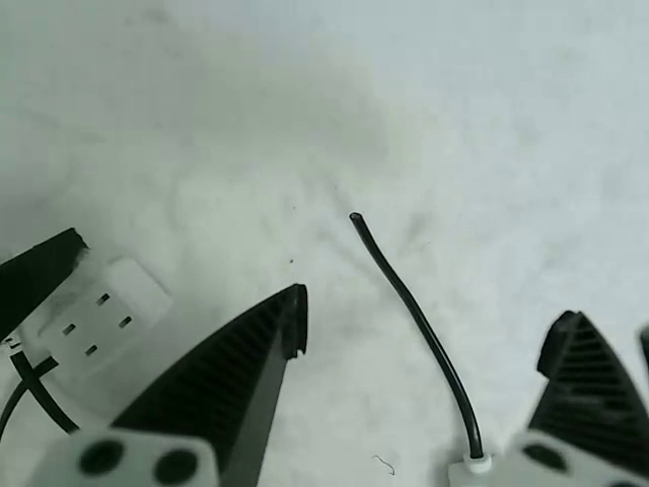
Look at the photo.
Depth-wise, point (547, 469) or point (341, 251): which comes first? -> point (547, 469)
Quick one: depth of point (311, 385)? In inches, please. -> 8.6 inches
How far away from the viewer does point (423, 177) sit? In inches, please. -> 7.3 inches
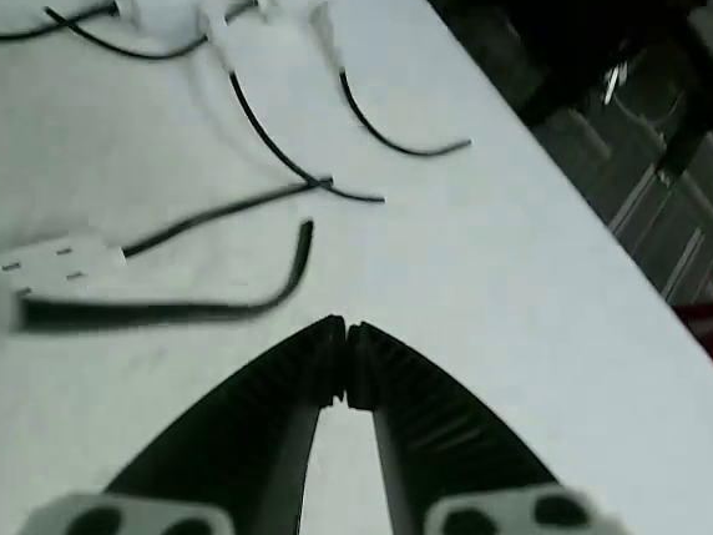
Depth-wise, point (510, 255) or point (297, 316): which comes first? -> point (297, 316)
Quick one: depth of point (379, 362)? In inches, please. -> 4.6 inches
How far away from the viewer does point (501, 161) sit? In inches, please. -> 18.1 inches
